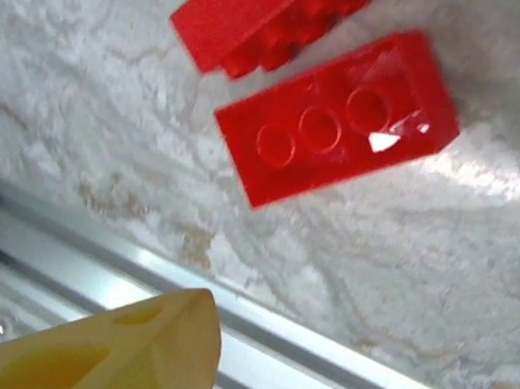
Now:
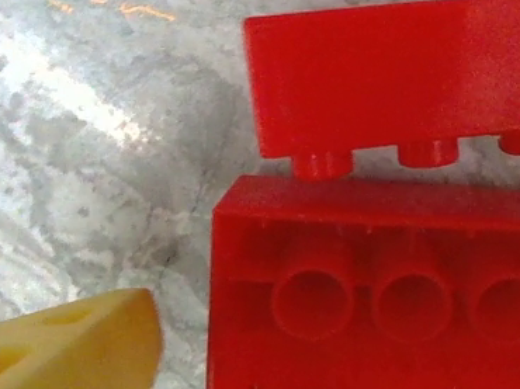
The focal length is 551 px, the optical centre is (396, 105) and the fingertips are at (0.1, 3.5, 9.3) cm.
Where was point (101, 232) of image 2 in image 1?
[221, 159]
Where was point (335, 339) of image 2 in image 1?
[295, 160]
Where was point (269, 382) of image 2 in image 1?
[274, 193]
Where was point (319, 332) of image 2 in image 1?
[286, 159]
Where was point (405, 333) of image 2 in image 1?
[320, 143]
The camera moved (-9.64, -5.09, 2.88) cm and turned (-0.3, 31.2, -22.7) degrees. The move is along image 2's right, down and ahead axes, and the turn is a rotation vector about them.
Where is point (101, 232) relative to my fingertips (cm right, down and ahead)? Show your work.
Same point in image 1: (221, 159)
Lens distortion: small
Without the rotation = (221, 159) rotated by (0.3, -31.2, 22.7) degrees = (-236, -3)
Disparity in x = -236 - 101 = -337 px
Pixels from centre = -236 - 396 = -632 px
Depth = (focal length · move right - pixels from centre · move ahead) / disparity = (551 · (-9.64) - (-632) · 2.88) / (-337) = (-5311.64 - (-1820.16)) / (-337) = -3491.48 / (-337) = 10.4 cm
Right of the camera = (x - centre x) · depth / focal length = (101 - 396) · 10.4 / 551 = -5.6 cm
Down from the camera = (y - centre y) · depth / focal length = (232 - 105) · 10.4 / 551 = 2.4 cm
Offset = (right, down, depth) - fingertips = (-5.6, 2.4, 10.4) - (0.1, 3.5, 9.3) = (-5.7, -1.1, 1.1) cm
Is that point where the fingertips would close? no
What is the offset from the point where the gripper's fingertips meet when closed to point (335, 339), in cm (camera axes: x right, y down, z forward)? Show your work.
Same point in image 1: (295, 160)
Lens distortion: small
Without the rotation = (295, 160) rotated by (0.3, -31.2, 22.7) degrees = (-103, 44)
Disparity in x = -103 - 335 = -438 px
Pixels from centre = -103 - 396 = -499 px
Depth = (focal length · move right - pixels from centre · move ahead) / disparity = (551 · (-9.64) - (-499) · 2.88) / (-438) = (-5311.64 - (-1437.12)) / (-438) = -3874.52 / (-438) = 8.8 cm
Right of the camera = (x - centre x) · depth / focal length = (335 - 396) · 8.8 / 551 = -1.0 cm
Down from the camera = (y - centre y) · depth / focal length = (339 - 105) · 8.8 / 551 = 3.7 cm
Offset = (right, down, depth) - fingertips = (-1.0, 3.7, 8.8) - (0.1, 3.5, 9.3) = (-1.1, 0.2, -0.5) cm
Is that point where the fingertips would close? yes
